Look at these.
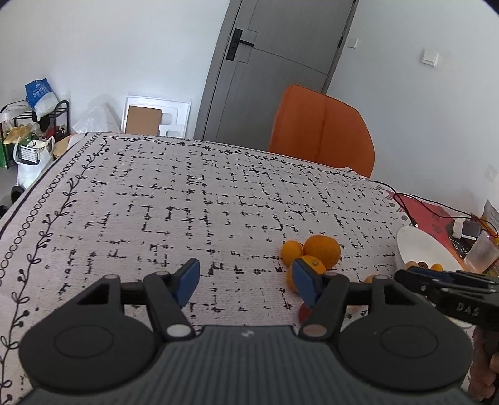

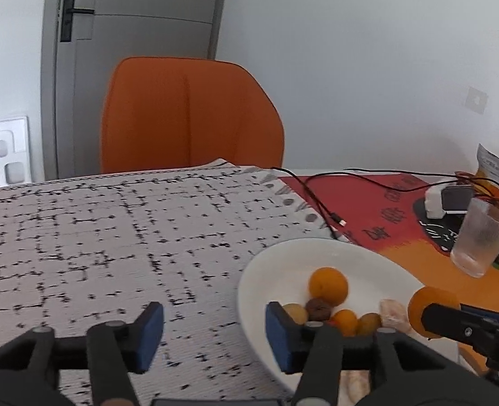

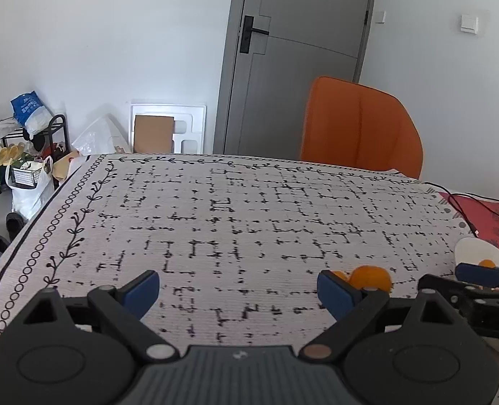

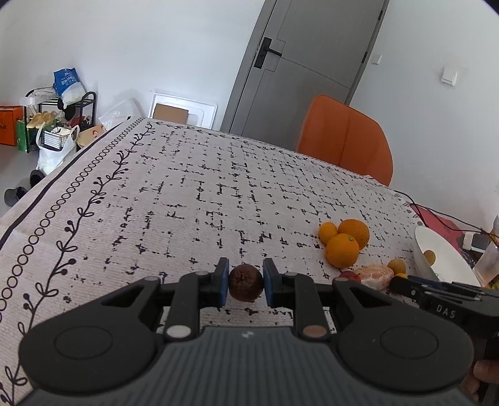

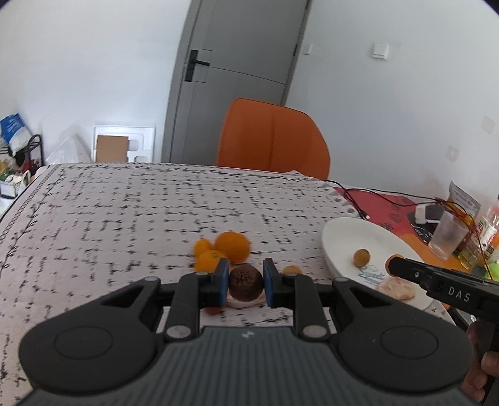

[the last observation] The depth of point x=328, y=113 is 126.8 cm.
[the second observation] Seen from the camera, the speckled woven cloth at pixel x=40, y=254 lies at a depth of 27.9 cm.
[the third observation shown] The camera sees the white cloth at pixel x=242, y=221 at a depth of 30.0 cm.
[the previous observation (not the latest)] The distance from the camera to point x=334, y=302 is 8.9 cm.
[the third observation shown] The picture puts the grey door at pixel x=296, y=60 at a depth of 144.4 cm.
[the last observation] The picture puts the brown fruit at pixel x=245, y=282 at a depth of 12.7 cm.
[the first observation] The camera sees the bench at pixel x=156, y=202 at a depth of 25.3 cm.
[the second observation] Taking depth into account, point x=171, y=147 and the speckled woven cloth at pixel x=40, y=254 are 49.1 cm apart.
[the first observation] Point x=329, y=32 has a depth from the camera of 126.3 cm.
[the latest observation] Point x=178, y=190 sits 38.7 cm from the camera.
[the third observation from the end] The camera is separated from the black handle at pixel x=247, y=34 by 131.7 cm.
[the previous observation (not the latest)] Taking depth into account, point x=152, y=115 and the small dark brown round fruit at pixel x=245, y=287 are 163.4 cm apart.
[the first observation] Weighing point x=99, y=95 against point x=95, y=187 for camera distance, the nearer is point x=95, y=187.
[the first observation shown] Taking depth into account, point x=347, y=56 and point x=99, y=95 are 178.8 cm apart.
